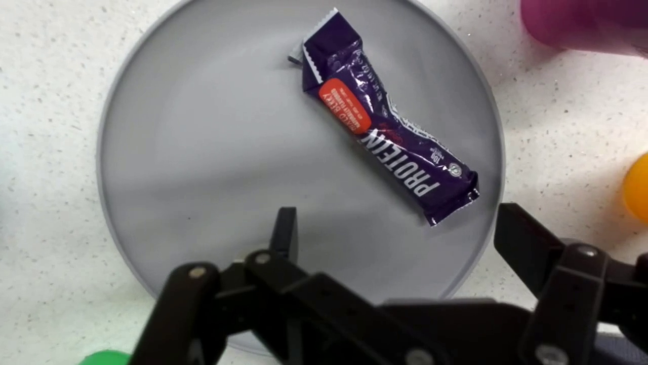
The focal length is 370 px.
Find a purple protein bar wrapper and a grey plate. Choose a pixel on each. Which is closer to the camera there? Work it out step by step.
Purple protein bar wrapper: at (390, 132), depth ≈ 22.1 cm
Grey plate: at (202, 167), depth ≈ 25.1 cm
Compare the depths: 22.1 < 25.1
Closer to the camera: purple protein bar wrapper
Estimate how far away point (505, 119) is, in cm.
25.0
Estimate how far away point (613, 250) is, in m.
0.279
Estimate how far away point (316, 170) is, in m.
0.253
